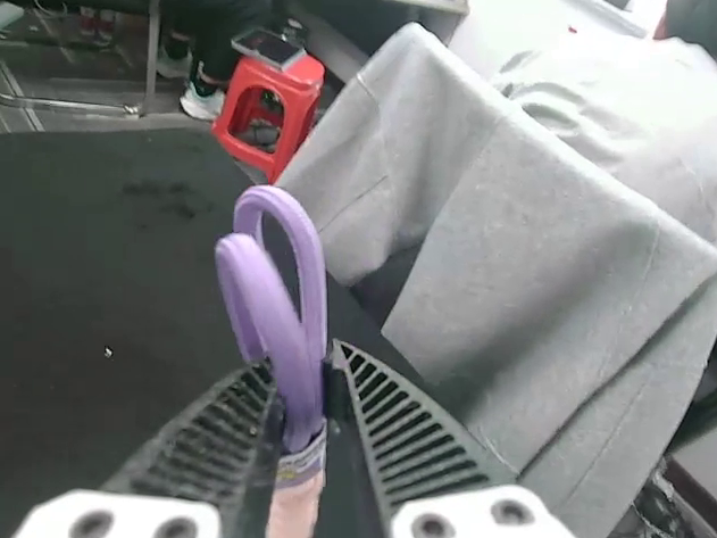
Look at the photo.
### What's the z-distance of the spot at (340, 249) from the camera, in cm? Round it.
Depth: 72 centimeters.

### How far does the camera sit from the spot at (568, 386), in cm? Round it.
The depth is 57 centimeters.

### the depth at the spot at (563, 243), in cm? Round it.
54 centimeters or so.

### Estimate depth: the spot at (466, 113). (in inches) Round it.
Approximately 23 inches.

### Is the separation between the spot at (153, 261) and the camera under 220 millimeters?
nope

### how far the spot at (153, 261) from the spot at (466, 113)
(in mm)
They're about 375 millimeters apart.

